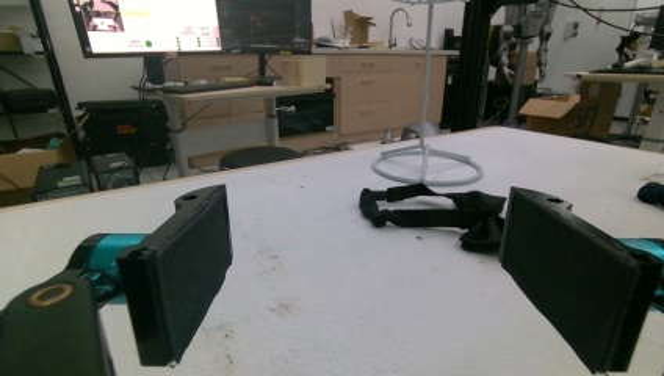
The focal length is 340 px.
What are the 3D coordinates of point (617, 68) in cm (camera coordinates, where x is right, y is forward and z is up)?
(153.1, 181.1, 64.5)

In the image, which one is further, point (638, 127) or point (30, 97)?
point (638, 127)

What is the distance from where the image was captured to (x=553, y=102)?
1.991 meters

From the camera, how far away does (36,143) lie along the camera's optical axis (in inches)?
79.96

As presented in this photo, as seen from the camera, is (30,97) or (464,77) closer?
(464,77)

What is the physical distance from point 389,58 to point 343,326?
302.1 centimetres

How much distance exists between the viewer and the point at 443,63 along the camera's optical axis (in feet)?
10.573

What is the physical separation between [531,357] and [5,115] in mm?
3043

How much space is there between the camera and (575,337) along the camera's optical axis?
2.73 inches

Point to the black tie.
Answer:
(437, 210)

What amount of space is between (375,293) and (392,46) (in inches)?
136.53

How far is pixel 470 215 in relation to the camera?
27.5 cm

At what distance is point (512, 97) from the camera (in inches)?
125.74

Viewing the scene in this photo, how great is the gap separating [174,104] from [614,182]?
5.461 ft

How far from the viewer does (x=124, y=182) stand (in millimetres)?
1466

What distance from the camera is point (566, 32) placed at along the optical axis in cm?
373.3

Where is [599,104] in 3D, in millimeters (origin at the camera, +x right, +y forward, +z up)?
(1562, 1976, 493)

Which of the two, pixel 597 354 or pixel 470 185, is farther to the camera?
pixel 470 185
